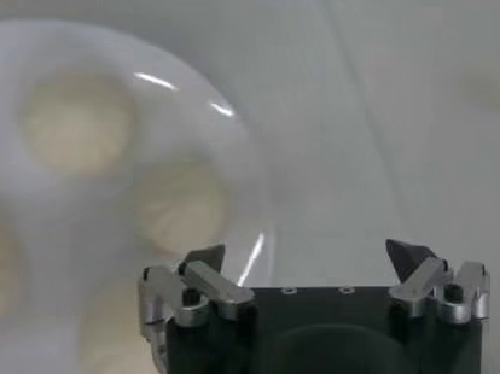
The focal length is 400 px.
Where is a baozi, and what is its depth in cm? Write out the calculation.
Pixel: (77, 123)
Endpoints: (67, 173), (88, 74)
Size in the image = sqrt((88 - 67)**2 + (173 - 74)**2) = 101 px
Real size ~ 8.2 cm
Depth = focal length * real size / size in the image = 400 * 8.2 / 101 = 32.5 cm
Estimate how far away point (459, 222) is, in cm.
43.3
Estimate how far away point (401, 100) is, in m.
0.455
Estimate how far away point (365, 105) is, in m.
0.496
